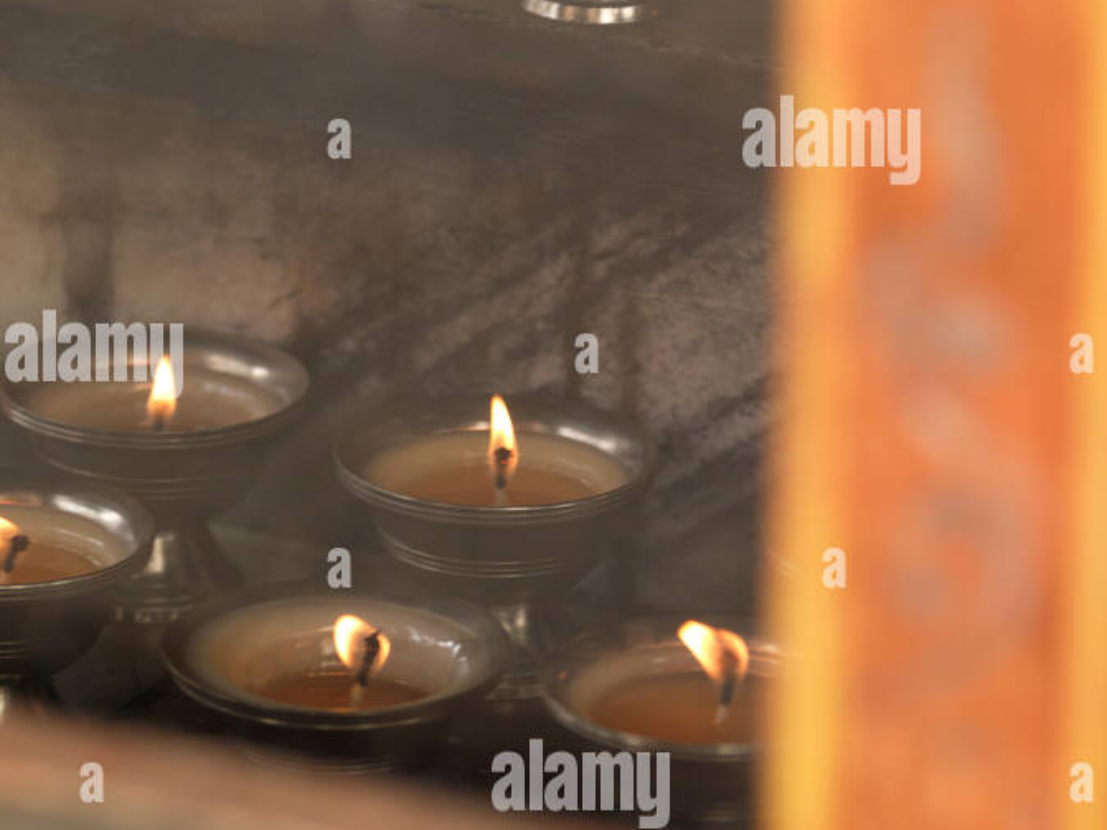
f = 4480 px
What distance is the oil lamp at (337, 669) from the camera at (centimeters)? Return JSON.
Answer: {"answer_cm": 101.5}
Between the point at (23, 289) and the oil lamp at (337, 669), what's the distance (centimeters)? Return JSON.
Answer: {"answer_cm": 18.1}
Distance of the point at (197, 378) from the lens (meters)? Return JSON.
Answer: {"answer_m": 1.120}
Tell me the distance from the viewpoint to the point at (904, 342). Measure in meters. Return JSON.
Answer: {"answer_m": 0.592}
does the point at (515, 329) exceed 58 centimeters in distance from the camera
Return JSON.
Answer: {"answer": true}
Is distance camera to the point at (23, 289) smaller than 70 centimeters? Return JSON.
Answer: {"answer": false}
